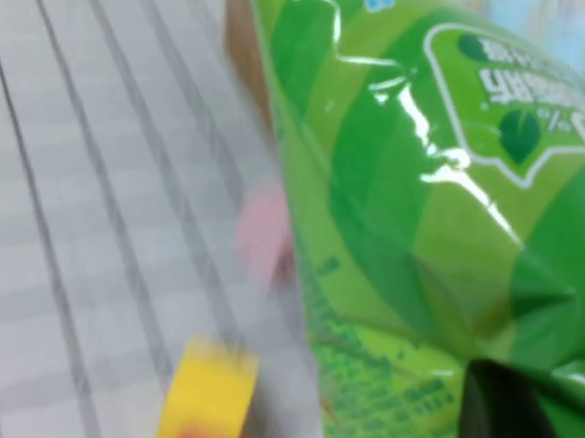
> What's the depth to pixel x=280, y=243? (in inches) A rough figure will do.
~15 inches.
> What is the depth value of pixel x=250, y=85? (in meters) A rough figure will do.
~0.49 meters.
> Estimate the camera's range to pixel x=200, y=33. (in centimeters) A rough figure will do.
~54 centimeters.
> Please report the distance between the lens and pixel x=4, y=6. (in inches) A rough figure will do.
~20 inches.
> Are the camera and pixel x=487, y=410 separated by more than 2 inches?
Yes.
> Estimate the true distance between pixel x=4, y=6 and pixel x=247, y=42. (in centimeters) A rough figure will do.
~18 centimeters.
